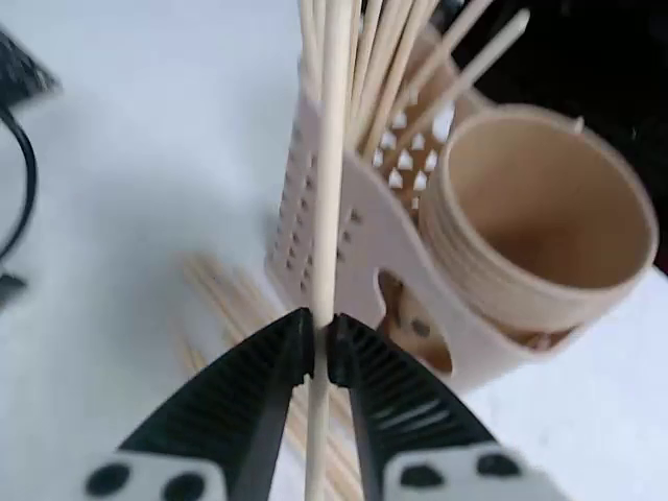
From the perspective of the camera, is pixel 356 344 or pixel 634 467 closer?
pixel 356 344

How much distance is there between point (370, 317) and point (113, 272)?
0.170 m

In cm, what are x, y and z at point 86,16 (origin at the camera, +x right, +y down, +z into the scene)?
(-20.9, -19.1, 38.2)

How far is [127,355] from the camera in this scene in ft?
0.904

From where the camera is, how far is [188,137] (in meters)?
0.355

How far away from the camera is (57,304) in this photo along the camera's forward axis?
279 millimetres

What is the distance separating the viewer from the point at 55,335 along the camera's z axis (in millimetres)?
271

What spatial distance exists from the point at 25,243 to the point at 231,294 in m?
0.127

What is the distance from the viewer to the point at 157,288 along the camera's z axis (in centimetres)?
29.8

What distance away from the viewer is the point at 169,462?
0.251 feet

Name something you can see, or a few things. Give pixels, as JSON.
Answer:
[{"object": "basket", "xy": [350, 236]}, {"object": "cups", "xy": [544, 214]}]

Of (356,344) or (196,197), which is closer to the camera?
(356,344)

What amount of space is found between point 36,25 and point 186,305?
0.862ft

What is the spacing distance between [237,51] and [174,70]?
0.058m

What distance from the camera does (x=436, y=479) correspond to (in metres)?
0.074

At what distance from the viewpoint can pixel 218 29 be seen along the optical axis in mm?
411

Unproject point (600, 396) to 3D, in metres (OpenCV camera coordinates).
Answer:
(0.185, 0.104, 0.340)

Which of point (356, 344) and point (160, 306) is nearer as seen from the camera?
point (356, 344)
